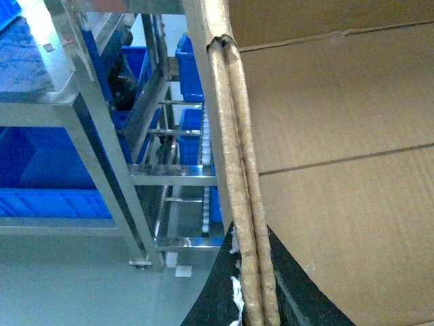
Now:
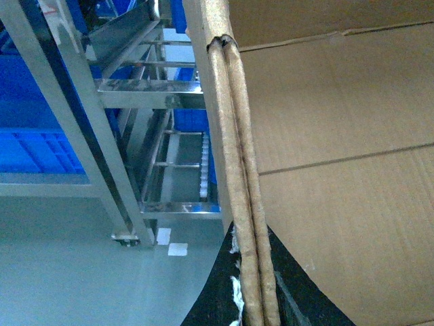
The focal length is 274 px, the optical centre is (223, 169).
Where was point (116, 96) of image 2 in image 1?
[143, 178]
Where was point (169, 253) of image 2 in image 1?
[177, 275]
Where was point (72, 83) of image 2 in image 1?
[111, 169]
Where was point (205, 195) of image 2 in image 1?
[207, 230]
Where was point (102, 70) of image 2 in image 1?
[131, 156]
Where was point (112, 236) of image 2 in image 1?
[130, 262]
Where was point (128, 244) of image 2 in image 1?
[142, 267]
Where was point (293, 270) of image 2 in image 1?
on the gripper
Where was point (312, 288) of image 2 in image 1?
on the gripper
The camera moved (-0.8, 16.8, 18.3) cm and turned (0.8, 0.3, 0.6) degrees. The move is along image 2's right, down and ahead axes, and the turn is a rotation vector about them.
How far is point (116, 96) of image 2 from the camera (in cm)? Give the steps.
In image 1: (143, 178)
Lens distortion: small
Corrected for the turn = (143, 178) rotated by (-0.8, -0.3, -0.6) degrees = (142, 183)
Disparity in y = 183 - 96 = 87 px
Pixels from centre = 183 - 169 = 14 px
Depth = (focal length * move down - pixels from centre * move ahead) / disparity = (274 * 16.8 - 14 * 18.3) / 87 = (4603.2 - 256.2) / 87 = 4347 / 87 = 50.0 cm
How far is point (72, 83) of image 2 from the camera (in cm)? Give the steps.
In image 1: (111, 169)
Lens distortion: small
Corrected for the turn = (111, 169) rotated by (-0.8, -0.3, -0.6) degrees = (109, 174)
Disparity in y = 174 - 83 = 91 px
Pixels from centre = 174 - 169 = 5 px
Depth = (focal length * move down - pixels from centre * move ahead) / disparity = (274 * 16.8 - 5 * 18.3) / 91 = (4603.2 - 91.5) / 91 = 4511.7 / 91 = 49.6 cm
